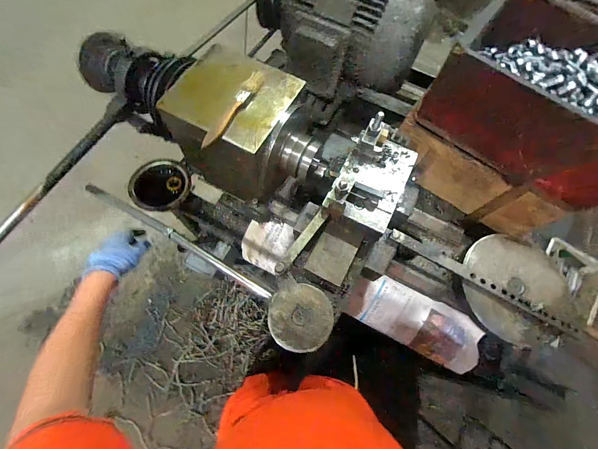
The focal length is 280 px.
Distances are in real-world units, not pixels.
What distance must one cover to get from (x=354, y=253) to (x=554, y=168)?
14.31 inches

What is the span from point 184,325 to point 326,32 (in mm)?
1229

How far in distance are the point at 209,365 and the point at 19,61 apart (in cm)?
114.0

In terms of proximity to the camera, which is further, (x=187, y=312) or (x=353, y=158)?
(x=187, y=312)

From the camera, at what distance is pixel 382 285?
22.90 inches

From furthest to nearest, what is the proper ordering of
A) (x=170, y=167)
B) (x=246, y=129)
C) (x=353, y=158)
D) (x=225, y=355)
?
(x=225, y=355) > (x=170, y=167) > (x=353, y=158) > (x=246, y=129)

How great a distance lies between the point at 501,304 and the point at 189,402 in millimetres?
1191

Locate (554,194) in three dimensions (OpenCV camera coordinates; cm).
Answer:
(45.5, -5.4, 49.4)

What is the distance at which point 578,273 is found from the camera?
0.619 metres

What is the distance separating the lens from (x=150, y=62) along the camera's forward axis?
1.718 feet

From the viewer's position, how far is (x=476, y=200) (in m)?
0.630

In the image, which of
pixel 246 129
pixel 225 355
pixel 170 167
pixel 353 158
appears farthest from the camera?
pixel 225 355

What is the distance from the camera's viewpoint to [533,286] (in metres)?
0.480

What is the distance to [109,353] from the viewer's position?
4.169ft

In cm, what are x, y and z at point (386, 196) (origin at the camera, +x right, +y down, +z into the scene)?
(15.1, -4.9, 47.9)

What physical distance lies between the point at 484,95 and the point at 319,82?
343mm

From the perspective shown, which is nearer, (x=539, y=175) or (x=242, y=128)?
(x=242, y=128)

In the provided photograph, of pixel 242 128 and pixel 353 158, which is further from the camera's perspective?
pixel 353 158

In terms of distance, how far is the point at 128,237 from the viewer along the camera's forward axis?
1.681ft

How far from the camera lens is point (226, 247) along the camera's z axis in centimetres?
69.9

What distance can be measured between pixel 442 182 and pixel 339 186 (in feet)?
1.209

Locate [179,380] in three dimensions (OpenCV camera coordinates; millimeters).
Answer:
(-500, 650, 1159)

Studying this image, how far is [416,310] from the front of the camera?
0.570 m
